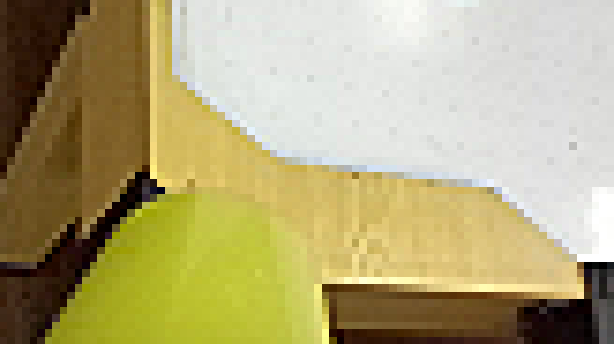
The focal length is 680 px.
deeper of the gaming table located at 340,235 and the point at 48,130: the point at 48,130
depth at the point at 512,205: 41.8 centimetres
deeper object, the point at 542,115 vs the point at 535,287: the point at 542,115
the point at 393,220 camera distance: 36.9 centimetres
range to the point at 205,48: 36.1 centimetres
